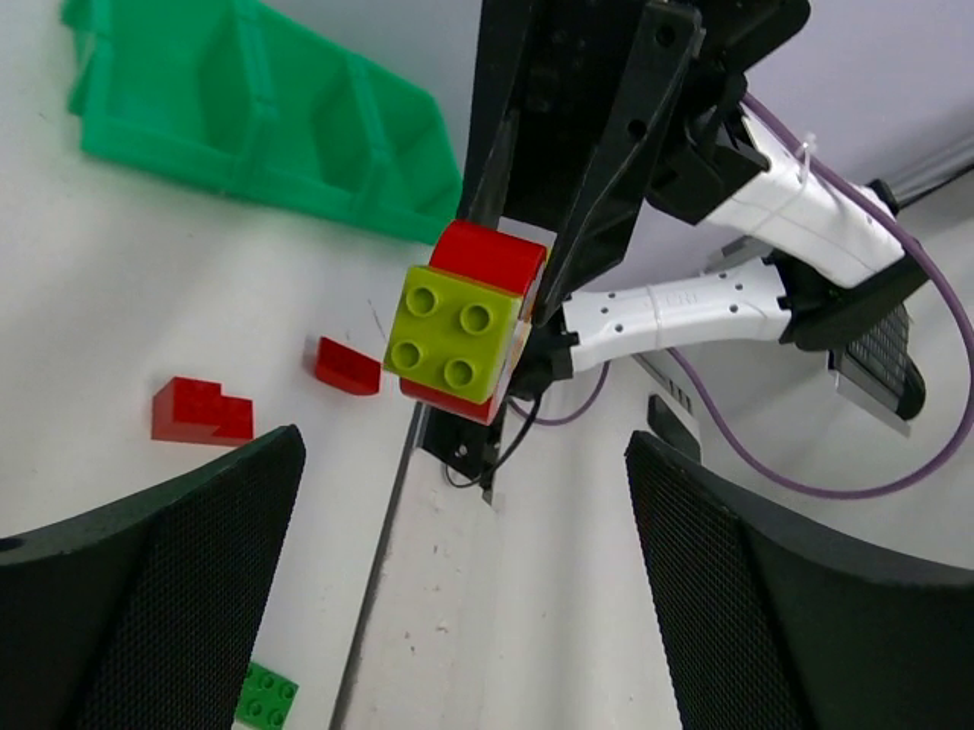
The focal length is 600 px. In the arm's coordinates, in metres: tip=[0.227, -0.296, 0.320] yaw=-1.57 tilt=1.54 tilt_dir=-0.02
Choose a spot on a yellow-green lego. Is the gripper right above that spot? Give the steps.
Yellow-green lego: at (454, 323)
Going straight down, the gripper lands at: (91, 637)
Offset right in the picture ≈ -0.009 m, ignoring height (the point only appears right of the landing spot because of the viewpoint)
Offset up in the picture ≈ 0.030 m
Picture right, in the arm's axes = (cos(yaw), sin(yaw)) = (cos(-1.57), sin(-1.57)) = (0.001, -1.000)
Picture up, in the arm's axes = (-sin(yaw), cos(yaw)) = (1.000, 0.001)
Move = offset right · picture right + offset up · picture up = -0.009 · (0.001, -1.000) + 0.030 · (1.000, 0.001) = (0.030, 0.009) m
Target = tip + move = (0.227, -0.296) + (0.030, 0.009) = (0.257, -0.287) m
Length of the move = √(0.030² + 0.009²) = 0.031 m
Lined up (within 0.02 m)? 0.031 ≥ 0.02, so no
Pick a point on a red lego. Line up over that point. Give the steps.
Red lego: at (350, 371)
Going straight down, the gripper lands at: (91, 637)
Offset right in the picture ≈ 0.113 m
Offset up in the picture ≈ 0.232 m
Picture right, in the arm's axes = (cos(yaw), sin(yaw)) = (cos(-1.57), sin(-1.57)) = (0.001, -1.000)
Picture up, in the arm's axes = (-sin(yaw), cos(yaw)) = (1.000, 0.001)
Move = offset right · picture right + offset up · picture up = 0.113 · (0.001, -1.000) + 0.232 · (1.000, 0.001) = (0.232, -0.113) m
Target = tip + move = (0.227, -0.296) + (0.232, -0.113) = (0.459, -0.409) m
Length of the move = √(0.232² + (-0.113)²) = 0.258 m
Lined up before moving (within 0.02 m)? 0.258 ≥ 0.02, so no
